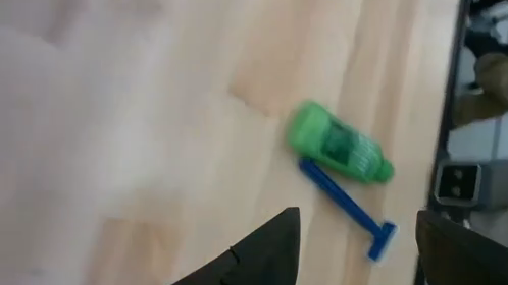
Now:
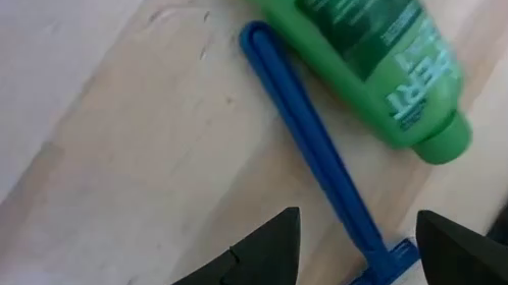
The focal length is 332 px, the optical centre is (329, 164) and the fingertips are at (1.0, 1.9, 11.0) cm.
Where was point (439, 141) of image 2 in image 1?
[381, 173]
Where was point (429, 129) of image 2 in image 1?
[376, 171]
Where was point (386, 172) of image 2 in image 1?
[365, 193]
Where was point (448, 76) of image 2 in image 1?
[374, 148]
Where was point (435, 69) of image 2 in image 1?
[368, 149]
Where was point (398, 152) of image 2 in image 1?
[367, 183]
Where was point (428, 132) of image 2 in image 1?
[376, 172]
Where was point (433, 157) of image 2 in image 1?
[381, 180]
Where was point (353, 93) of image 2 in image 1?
[345, 170]
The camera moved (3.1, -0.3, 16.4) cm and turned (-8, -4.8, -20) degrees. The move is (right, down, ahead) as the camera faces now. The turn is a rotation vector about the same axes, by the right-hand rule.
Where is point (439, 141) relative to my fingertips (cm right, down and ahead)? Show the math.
In image 1: (381, 173)
Lens distortion: small
Corrected for the turn = (381, 173) rotated by (8, 4.8, 20) degrees = (411, 150)
Shift in x = 411 - 439 = -28 px
Pixels from centre = 411 - 329 = 82 px
Depth = (focal length × move right - pixels from centre × move ahead) / shift = (332 × 3.1 - 82 × 16.4) / (-28) = (1029.2 - 1344.8) / (-28) = -315.6 / (-28) = 11.3 cm
Right of the camera = (x - centre x) × depth / focal length = (439 - 329) × 11.3 / 332 = 3.7 cm
Down from the camera = (y - centre y) × depth / focal length = (141 - 164) × 11.3 / 332 = -0.8 cm
Offset = (right, down, depth) - fingertips = (3.7, -0.8, 11.3) - (1.0, 1.9, 11.0) = (2.7, -2.7, 0.3) cm
Between the fingers? no
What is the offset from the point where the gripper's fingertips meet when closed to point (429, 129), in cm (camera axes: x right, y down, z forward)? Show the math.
In image 1: (376, 171)
Lens distortion: small, but the parallax is too slight for a reliable depth
Depth ≈ 10.9 cm
Right of the camera = (x - centre x) × depth / focal length = (429 - 329) × 10.9 / 332 = 3.3 cm
Down from the camera = (y - centre y) × depth / focal length = (129 - 164) × 10.9 / 332 = -1.1 cm
Offset = (right, down, depth) - fingertips = (3.3, -1.1, 10.9) - (1.0, 1.9, 11.0) = (2.3, -3.0, -0.1) cm
Between the fingers? no
